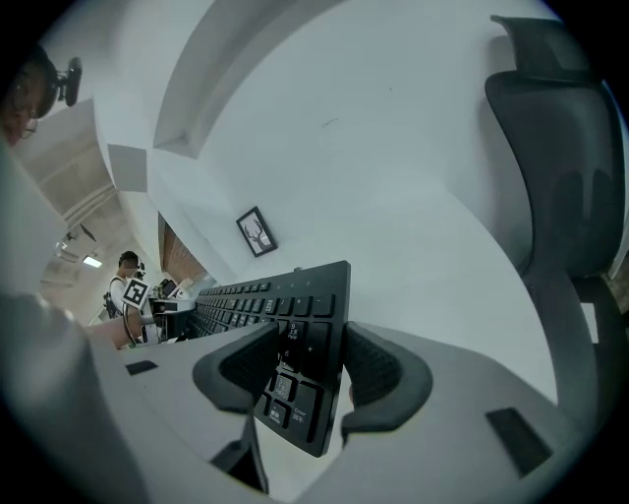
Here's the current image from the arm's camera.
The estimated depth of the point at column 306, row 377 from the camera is 8.6 cm.
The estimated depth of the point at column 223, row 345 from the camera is 6.4 cm.
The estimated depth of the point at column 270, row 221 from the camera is 60.6 cm.
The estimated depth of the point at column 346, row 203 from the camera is 44.1 cm.
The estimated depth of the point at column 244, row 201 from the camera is 59.2 cm.
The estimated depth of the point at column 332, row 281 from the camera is 11.2 cm.
